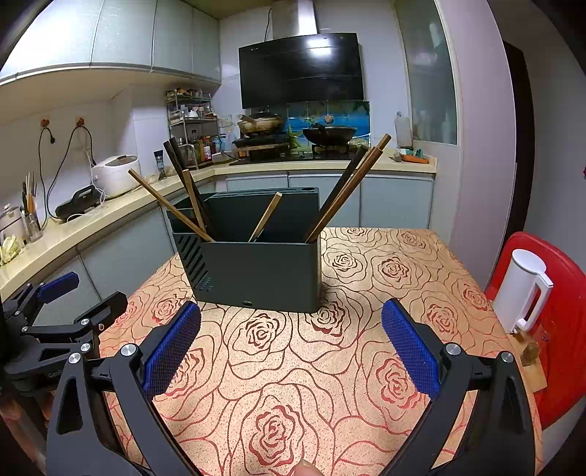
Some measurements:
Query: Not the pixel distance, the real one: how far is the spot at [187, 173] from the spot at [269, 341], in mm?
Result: Around 234 mm.
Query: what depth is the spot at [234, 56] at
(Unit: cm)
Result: Around 129.7 cm.
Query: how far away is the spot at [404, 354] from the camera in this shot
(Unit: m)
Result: Around 0.080 m.
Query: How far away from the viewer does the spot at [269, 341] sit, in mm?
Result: Around 270 mm.
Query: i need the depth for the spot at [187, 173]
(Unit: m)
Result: Around 0.244 m.
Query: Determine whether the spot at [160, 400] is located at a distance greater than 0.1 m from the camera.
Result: Yep.
